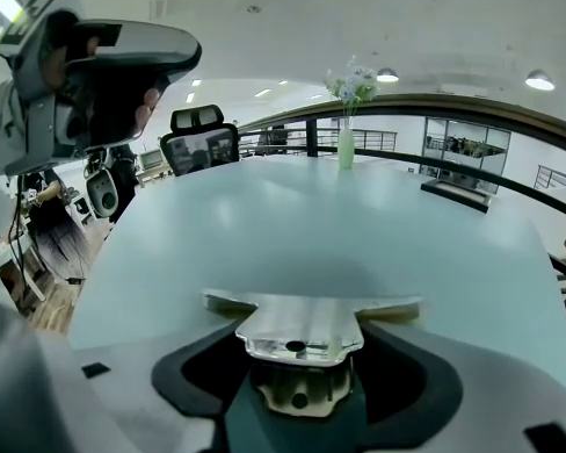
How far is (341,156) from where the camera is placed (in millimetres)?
524

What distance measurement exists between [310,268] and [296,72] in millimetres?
4540

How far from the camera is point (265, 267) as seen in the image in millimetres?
159

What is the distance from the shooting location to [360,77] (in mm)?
351

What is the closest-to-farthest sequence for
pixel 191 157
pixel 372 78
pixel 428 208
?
1. pixel 428 208
2. pixel 372 78
3. pixel 191 157

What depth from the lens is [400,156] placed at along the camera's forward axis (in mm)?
566

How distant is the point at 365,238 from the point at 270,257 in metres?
0.11

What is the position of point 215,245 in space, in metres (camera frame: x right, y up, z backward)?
(-0.081, -0.022, -0.204)

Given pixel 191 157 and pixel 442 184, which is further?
pixel 191 157

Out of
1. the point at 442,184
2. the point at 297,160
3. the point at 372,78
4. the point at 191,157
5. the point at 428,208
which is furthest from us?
the point at 191,157

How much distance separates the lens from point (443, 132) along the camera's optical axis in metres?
3.91

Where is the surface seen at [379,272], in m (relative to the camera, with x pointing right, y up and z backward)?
(0.083, -0.040, -0.133)

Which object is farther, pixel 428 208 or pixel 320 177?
pixel 320 177

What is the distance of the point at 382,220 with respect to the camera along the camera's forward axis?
0.704 ft

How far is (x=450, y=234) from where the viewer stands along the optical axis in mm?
163

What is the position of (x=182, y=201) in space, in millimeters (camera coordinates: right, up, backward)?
(-244, 61, -400)

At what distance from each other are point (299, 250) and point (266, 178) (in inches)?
14.43

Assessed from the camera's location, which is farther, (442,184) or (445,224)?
(442,184)

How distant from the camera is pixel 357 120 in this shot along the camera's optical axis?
4.71 metres

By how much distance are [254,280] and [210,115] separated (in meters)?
1.35

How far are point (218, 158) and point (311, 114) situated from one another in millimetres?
695

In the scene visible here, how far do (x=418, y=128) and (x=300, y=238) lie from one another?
7.23 m

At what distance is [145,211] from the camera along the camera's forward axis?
37.7 cm
